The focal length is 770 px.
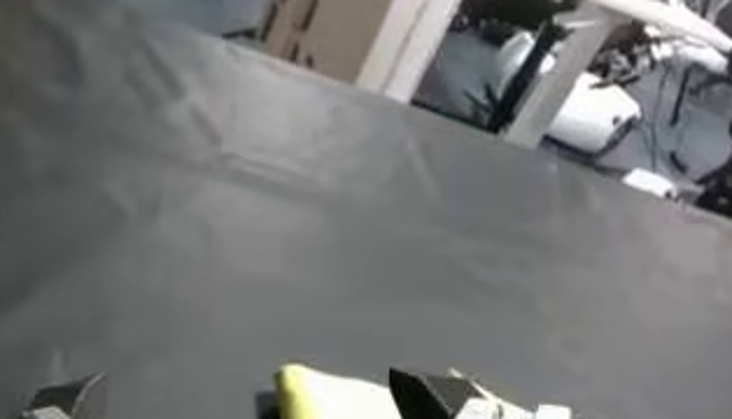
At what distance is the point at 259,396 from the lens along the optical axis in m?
0.347

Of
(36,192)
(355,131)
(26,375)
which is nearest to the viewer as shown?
(26,375)

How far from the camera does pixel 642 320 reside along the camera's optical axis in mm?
567

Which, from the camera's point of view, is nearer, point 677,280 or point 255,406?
point 255,406

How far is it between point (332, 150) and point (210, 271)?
0.186 m

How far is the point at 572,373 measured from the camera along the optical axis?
1.562 ft

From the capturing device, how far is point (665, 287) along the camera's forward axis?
24.45 inches

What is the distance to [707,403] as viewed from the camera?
52.0cm

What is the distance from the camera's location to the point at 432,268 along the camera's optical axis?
497 millimetres

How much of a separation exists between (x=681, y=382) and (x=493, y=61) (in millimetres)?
3328

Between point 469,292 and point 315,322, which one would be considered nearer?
point 315,322

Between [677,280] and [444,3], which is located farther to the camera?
[444,3]

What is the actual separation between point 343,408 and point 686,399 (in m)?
0.277

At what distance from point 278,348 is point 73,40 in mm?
289

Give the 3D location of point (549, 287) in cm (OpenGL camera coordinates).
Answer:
(11.9, -5.2, -54.3)

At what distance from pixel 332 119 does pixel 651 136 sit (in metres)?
3.435

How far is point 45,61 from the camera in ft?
1.584

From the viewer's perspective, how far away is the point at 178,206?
16.88 inches

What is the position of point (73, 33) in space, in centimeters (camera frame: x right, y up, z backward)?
(-21.3, 12.9, -52.9)

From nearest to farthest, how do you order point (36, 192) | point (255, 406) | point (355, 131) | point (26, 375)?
1. point (26, 375)
2. point (255, 406)
3. point (36, 192)
4. point (355, 131)

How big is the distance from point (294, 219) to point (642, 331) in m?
0.252

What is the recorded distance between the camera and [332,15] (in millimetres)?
1538

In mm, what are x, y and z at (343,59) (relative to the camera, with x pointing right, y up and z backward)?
(-46, 277, -1428)
